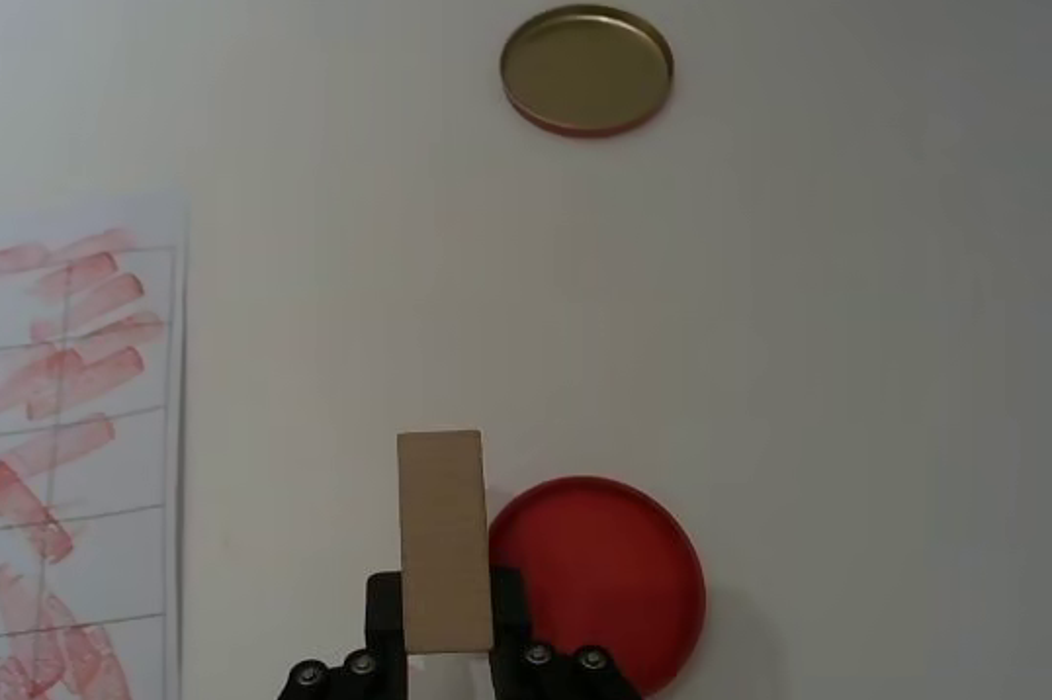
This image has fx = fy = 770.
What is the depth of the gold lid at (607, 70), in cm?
29.5
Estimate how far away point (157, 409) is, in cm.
25.4
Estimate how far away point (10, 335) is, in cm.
26.9
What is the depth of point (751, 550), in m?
0.22
